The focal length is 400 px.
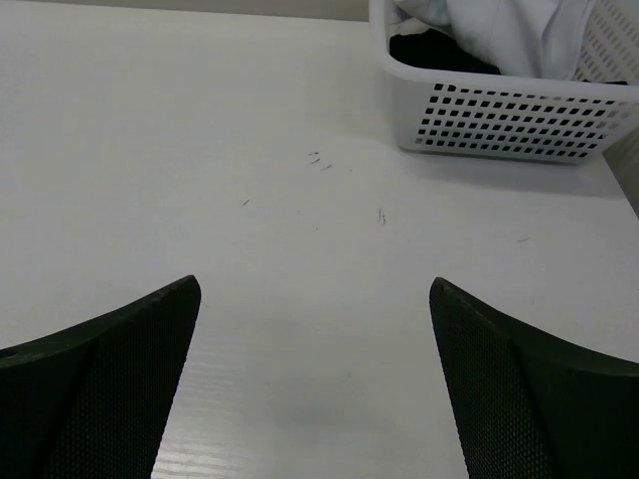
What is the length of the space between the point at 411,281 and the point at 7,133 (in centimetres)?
40.7

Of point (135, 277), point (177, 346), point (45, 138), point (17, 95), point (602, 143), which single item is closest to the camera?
point (177, 346)

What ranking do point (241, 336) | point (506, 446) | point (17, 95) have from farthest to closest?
point (17, 95)
point (241, 336)
point (506, 446)

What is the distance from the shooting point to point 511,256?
31.6 centimetres

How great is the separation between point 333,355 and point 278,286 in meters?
0.066

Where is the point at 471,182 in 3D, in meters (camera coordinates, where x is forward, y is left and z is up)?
(0.365, -0.142, 0.053)

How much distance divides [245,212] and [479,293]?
198mm

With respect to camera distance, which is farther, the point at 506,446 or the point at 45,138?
the point at 45,138

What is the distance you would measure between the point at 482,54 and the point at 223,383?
1.363 ft

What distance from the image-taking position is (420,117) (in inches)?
13.39

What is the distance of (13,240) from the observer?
31.1 cm

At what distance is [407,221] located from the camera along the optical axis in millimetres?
334

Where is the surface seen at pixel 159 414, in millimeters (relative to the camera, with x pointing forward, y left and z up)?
(116, 47, -51)

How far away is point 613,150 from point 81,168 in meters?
0.532

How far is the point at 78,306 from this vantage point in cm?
28.0

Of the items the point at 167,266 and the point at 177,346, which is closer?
the point at 177,346

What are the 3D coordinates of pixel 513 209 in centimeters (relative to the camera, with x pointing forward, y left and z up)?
(34.6, -17.3, 2.7)

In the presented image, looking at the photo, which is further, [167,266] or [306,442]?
[167,266]

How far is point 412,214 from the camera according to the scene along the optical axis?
0.339m

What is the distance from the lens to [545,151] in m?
0.365

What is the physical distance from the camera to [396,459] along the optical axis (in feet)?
0.750

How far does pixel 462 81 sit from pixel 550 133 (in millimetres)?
116

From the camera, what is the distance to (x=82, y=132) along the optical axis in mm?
391
